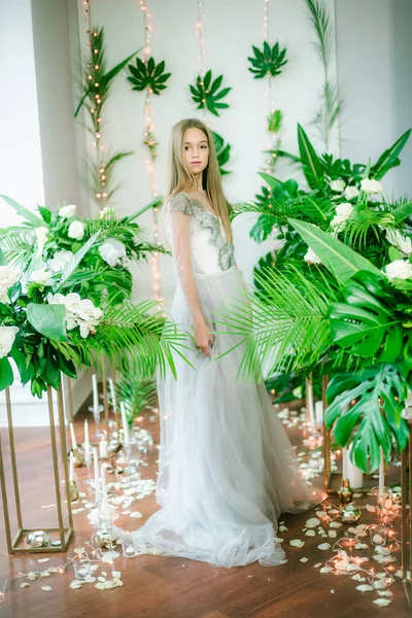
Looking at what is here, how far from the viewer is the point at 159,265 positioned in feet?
18.4

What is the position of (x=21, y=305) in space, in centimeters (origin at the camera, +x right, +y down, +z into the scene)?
(-64, -1, 275)

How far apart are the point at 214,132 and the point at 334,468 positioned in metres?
2.47

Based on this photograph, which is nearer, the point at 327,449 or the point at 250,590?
the point at 250,590

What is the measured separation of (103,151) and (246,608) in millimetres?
3577

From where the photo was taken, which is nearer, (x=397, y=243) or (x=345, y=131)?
(x=397, y=243)

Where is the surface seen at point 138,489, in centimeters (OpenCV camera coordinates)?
(-32, 86, 379)

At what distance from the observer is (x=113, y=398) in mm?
4266

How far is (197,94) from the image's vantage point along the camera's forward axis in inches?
207

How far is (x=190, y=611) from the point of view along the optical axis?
8.86 ft

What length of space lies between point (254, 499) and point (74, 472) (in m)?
1.13

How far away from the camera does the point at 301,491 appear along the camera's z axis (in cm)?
352

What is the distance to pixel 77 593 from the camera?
9.37ft

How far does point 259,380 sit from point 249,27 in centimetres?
304

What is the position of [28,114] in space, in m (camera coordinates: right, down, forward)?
(-1.05, -1.15, 4.69)

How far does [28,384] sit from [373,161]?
2.62m

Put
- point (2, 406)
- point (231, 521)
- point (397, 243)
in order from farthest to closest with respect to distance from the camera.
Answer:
point (2, 406)
point (231, 521)
point (397, 243)

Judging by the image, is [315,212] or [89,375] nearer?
[315,212]

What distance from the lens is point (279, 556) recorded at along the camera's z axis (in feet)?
9.88

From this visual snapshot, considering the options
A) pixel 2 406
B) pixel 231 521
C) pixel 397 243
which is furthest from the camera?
pixel 2 406

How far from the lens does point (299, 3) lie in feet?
16.8

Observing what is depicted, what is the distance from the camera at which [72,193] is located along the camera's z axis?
532cm

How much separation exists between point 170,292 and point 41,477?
193cm
